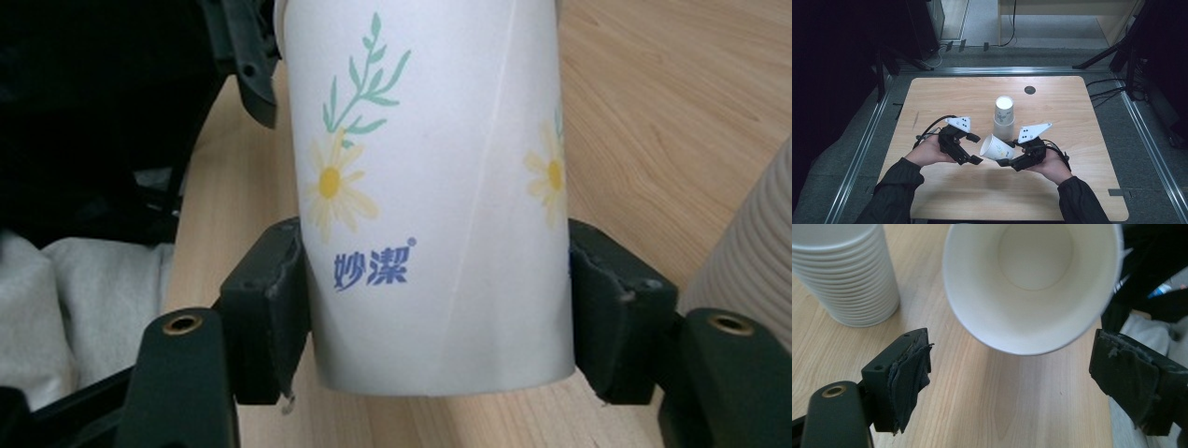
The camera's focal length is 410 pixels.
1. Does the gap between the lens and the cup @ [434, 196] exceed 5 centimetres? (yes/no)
Yes.
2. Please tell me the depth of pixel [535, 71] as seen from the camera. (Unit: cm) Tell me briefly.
That's 7.2 centimetres.
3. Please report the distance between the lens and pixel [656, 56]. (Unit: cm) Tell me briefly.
33.7 centimetres from the camera.
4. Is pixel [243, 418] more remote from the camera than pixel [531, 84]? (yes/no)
Yes.
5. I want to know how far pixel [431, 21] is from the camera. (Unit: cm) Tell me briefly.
6.7 centimetres.
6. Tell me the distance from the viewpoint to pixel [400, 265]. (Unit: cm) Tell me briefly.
The depth is 7.0 centimetres.
